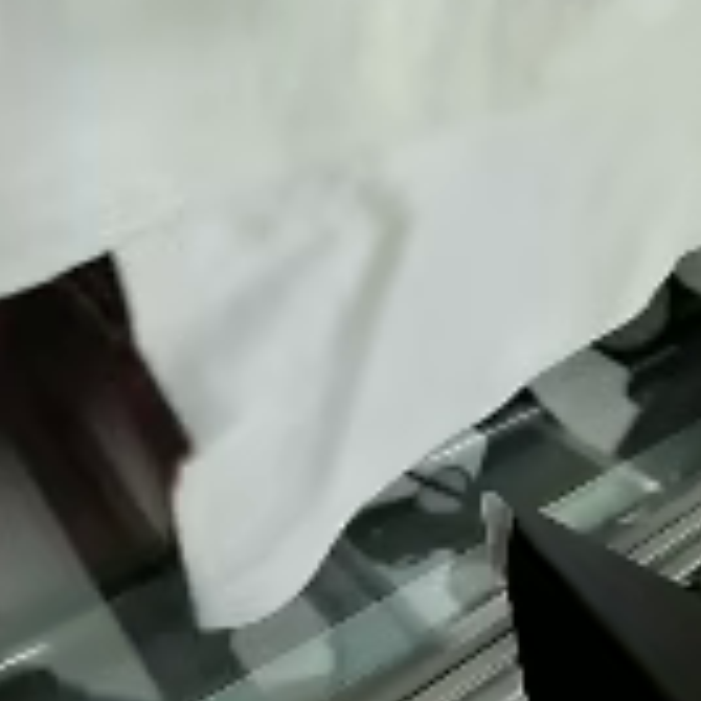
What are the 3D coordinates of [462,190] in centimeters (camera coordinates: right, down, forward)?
(1.8, -2.6, 20.6)

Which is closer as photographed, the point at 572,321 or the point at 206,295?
the point at 206,295

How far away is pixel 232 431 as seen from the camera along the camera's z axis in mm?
207

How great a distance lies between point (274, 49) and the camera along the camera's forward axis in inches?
5.90

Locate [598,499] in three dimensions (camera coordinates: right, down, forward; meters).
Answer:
(0.080, 0.048, 0.415)

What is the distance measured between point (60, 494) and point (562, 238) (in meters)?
0.11

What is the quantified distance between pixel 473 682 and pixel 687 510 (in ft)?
0.49

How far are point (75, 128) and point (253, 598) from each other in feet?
0.48

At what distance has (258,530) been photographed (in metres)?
0.24

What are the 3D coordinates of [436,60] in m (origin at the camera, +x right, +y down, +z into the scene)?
(0.012, -0.040, 0.176)

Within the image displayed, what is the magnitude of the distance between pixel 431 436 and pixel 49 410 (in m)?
0.12

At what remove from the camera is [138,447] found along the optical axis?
191mm

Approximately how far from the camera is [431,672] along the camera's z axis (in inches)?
16.72

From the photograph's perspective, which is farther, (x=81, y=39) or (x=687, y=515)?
(x=687, y=515)

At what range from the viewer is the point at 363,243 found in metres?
0.20

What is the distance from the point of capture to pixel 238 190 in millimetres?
163

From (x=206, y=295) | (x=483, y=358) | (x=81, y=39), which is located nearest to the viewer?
(x=81, y=39)

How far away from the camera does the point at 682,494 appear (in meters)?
0.52

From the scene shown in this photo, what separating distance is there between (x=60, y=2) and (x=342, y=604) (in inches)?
8.40

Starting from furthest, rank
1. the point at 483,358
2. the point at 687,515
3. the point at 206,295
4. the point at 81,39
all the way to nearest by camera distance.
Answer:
the point at 687,515 > the point at 483,358 > the point at 206,295 > the point at 81,39

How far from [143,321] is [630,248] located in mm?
141

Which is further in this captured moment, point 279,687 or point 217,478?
point 279,687

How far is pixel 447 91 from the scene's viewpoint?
0.600 ft
